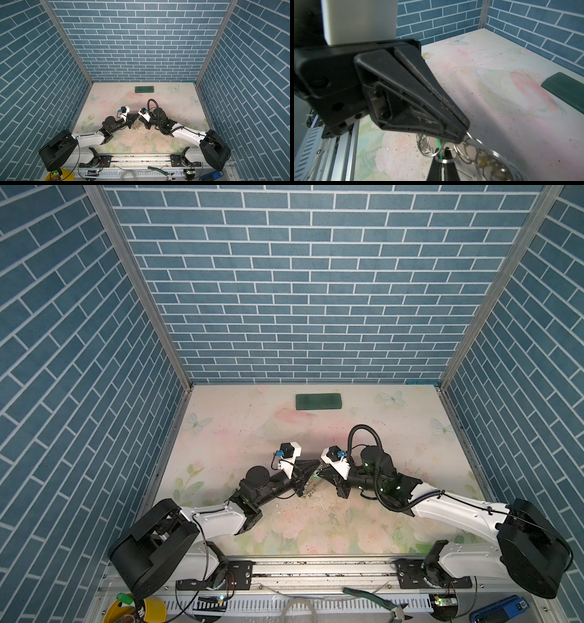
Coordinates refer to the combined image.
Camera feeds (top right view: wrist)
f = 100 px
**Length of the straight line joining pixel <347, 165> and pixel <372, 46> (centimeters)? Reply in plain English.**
Straight-line distance, pixel <347, 165> to pixel <372, 46>: 30.0 cm.

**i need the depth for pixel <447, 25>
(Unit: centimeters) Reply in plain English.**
Seen from the camera, pixel <447, 25> lies at a depth of 60.7 cm.

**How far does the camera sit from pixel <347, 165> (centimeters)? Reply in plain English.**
Relative to the camera, pixel <347, 165> sits at a depth of 23.7 cm.

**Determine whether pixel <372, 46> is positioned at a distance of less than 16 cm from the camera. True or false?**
True

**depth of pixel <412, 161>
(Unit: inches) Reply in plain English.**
From where the picture was taken, pixel <412, 161> is about 8.8 in away.

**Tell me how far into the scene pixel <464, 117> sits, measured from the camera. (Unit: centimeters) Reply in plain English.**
The estimated depth of pixel <464, 117> from the camera is 6.3 cm.

